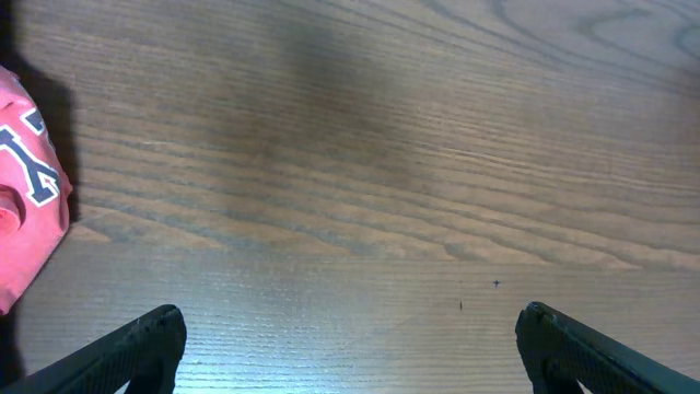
Check whether the garment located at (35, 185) lies right of the TCP.
No.
Range to the garment?
The depth is 19.7 cm.
